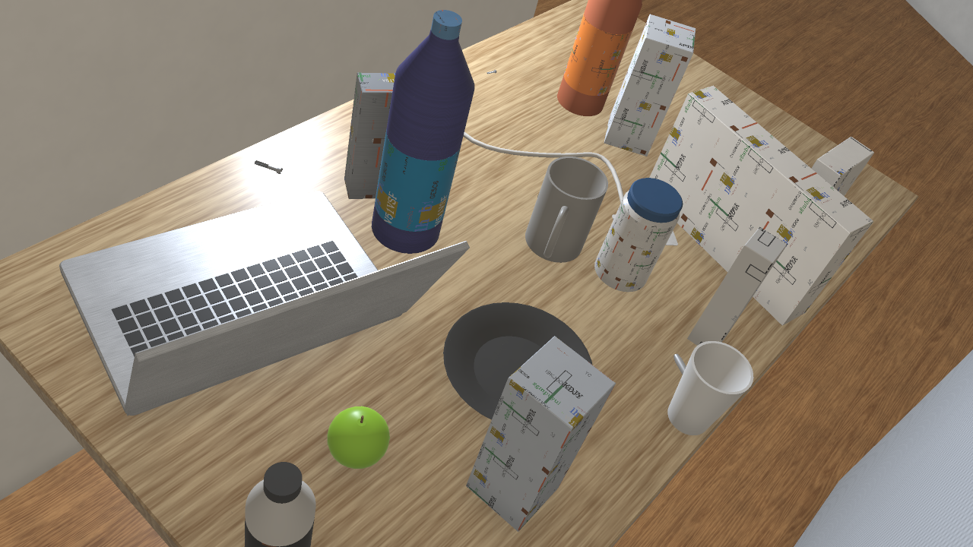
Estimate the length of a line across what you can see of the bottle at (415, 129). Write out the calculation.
Real size ~ 8.5 cm
Edges: (387, 125), (462, 137)
Size in pixels = sqrt((462 - 387)**2 + (137 - 125)**2) = 76 px
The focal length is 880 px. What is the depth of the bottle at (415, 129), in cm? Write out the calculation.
Distance from the camera = focal length * real size / size in pixels = 880 * 8.5 / 76 = 98.4 cm
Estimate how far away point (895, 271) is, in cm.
231.6
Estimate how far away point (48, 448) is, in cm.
145.1
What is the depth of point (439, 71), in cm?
91.9
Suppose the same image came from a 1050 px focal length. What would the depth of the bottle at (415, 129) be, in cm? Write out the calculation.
Distance from the camera = focal length * real size / size in pixels = 1050 * 8.5 / 76 = 117.4 cm
